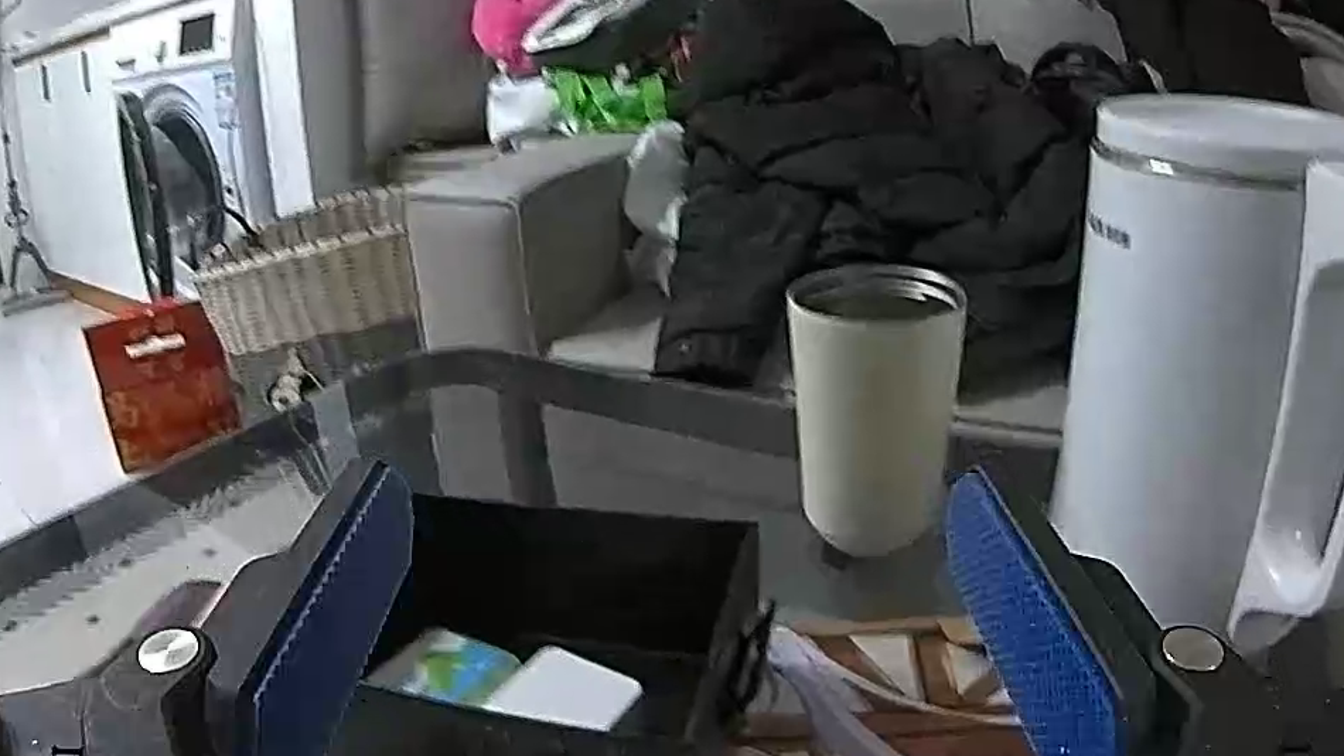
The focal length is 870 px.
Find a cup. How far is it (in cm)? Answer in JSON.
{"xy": [875, 414], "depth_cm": 38.1}
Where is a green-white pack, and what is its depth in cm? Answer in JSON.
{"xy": [450, 664], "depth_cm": 30.9}
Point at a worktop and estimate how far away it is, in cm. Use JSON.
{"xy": [415, 407], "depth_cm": 66.1}
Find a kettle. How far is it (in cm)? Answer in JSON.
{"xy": [1193, 364], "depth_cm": 28.2}
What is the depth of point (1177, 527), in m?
0.297
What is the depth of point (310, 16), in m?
1.422
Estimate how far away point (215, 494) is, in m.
0.490
